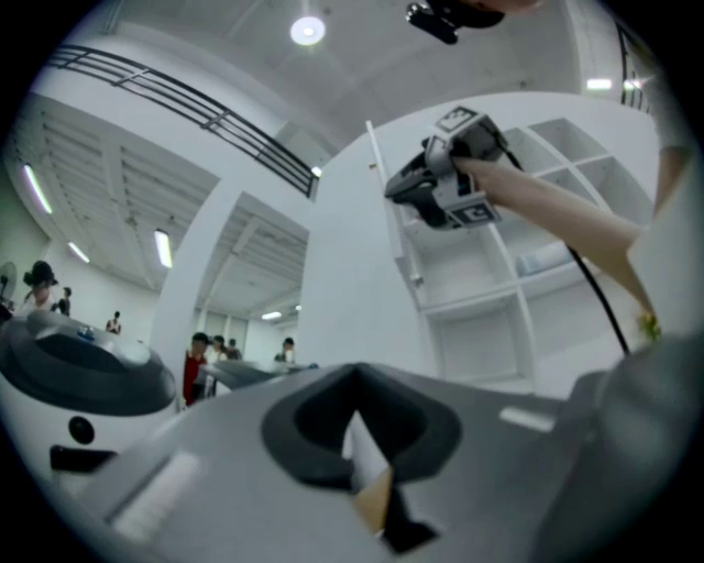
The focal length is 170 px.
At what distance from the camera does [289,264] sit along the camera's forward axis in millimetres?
2828

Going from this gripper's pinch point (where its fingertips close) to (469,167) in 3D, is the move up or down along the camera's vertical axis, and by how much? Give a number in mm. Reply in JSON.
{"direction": "up", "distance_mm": 196}

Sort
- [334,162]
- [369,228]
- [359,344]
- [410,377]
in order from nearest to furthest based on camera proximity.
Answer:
[410,377]
[359,344]
[369,228]
[334,162]

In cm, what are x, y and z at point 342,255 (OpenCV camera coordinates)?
(-8.6, -19.3, 121.2)

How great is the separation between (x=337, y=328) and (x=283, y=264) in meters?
2.235

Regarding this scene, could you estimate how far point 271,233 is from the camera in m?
2.111

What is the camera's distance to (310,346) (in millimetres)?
1113

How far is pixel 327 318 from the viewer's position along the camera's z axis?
109.6 cm

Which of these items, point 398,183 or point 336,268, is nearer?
point 398,183

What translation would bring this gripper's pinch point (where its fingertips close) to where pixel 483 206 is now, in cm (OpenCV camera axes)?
(13.8, -13.9, 4.1)

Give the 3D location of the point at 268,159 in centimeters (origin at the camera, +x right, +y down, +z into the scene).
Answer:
(-121.6, -174.0, 190.2)

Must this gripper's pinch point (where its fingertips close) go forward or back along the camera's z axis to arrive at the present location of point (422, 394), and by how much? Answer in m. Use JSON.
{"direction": "back", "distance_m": 0.046}

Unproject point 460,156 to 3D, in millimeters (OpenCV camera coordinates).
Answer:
(143, -169, 170)

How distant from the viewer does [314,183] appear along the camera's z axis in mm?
2328

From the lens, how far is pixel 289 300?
4276 mm

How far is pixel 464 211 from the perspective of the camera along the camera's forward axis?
6.79 inches

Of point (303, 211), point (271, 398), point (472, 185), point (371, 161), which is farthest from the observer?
point (303, 211)

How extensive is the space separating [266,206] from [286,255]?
1268 millimetres

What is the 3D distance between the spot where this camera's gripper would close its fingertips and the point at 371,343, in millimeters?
754

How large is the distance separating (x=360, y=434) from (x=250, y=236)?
2.314m

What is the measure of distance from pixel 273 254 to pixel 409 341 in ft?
8.240

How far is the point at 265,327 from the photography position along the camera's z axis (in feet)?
20.592

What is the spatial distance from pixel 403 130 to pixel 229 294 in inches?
201.92

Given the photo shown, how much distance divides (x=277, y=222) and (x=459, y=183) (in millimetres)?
1787

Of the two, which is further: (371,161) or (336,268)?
(371,161)

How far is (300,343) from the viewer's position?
120.1 cm
